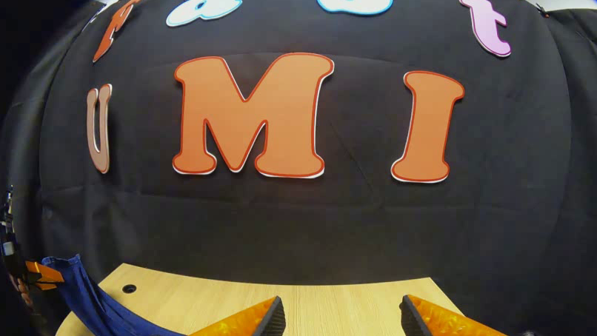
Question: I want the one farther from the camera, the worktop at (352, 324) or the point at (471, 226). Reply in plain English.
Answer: The point at (471, 226), by depth.

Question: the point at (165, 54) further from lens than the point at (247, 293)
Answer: No.

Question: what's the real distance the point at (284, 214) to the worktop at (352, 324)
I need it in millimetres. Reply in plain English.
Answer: Straight line: 355 millimetres.

